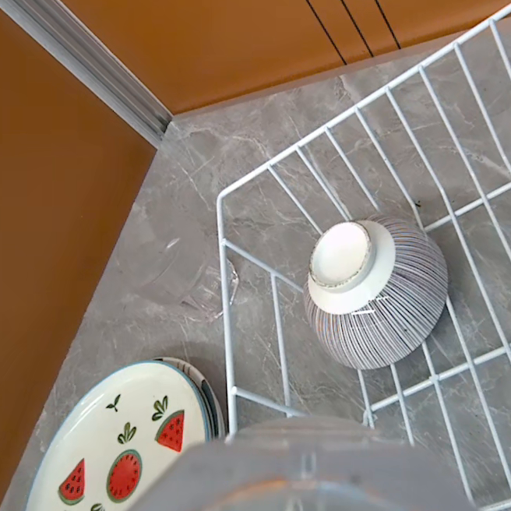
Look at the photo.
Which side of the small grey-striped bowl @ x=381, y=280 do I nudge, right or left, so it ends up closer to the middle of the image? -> right
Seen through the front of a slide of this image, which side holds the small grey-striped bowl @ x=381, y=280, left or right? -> right
